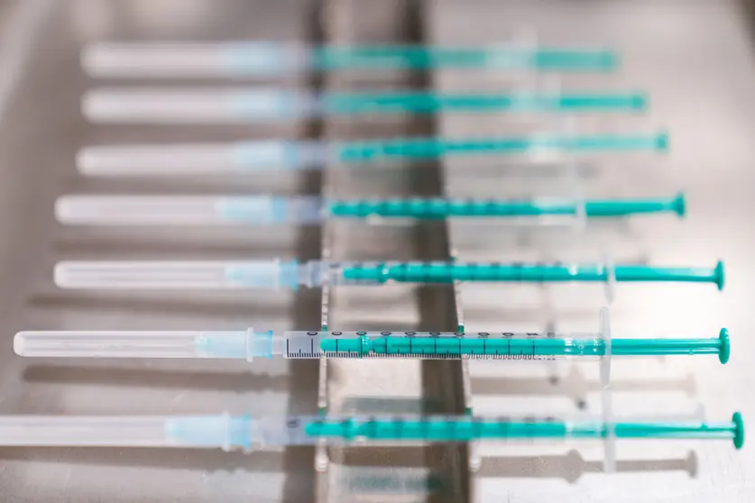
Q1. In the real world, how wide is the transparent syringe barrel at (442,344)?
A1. 6 millimetres

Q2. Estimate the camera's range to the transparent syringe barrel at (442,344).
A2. It's about 271 millimetres away.

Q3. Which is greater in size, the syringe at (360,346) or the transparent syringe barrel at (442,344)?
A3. my pick is the syringe

